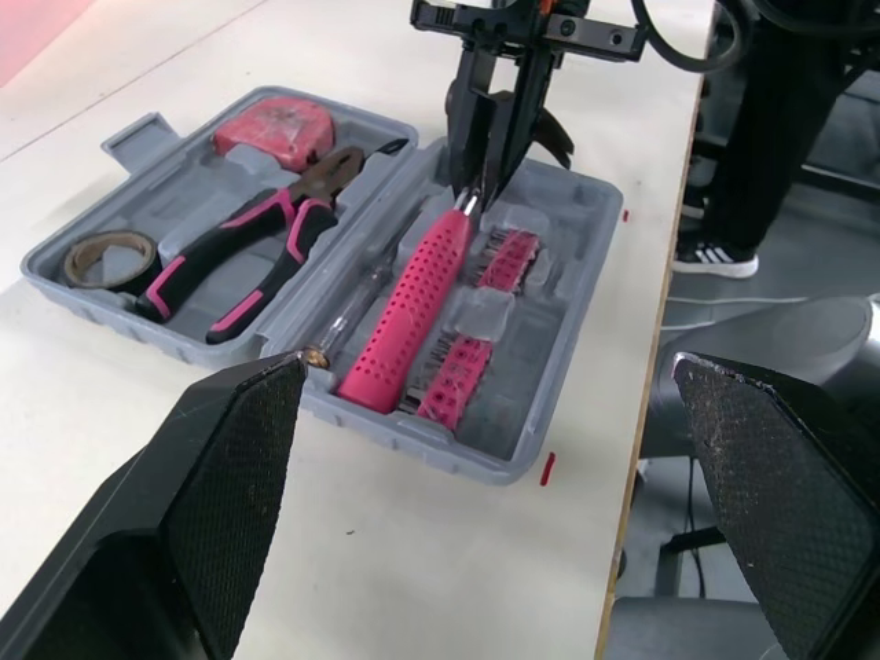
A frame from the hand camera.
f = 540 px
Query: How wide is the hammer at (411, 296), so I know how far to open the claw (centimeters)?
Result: 2.3 centimeters or so.
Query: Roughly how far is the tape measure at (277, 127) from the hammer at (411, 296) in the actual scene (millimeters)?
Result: It's about 158 millimeters.
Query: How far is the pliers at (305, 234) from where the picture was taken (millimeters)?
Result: Maybe 275 millimeters.
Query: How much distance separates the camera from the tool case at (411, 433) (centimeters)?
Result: It's 20.5 centimeters away.
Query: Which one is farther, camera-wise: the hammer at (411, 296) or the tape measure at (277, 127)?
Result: the tape measure
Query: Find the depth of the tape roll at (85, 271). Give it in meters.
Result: Its depth is about 0.255 meters.
